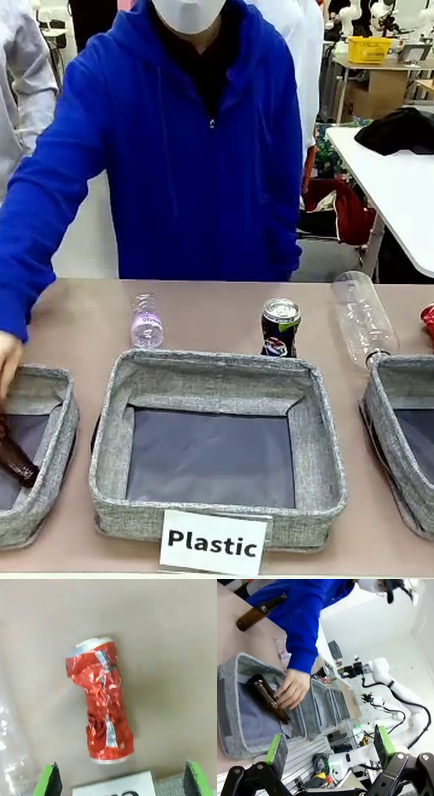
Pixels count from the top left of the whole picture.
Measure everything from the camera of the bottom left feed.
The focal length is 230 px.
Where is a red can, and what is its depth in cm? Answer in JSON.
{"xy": [101, 708], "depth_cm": 23.1}
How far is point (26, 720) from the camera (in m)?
0.280
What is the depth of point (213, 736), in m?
0.282
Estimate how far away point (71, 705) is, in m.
0.273
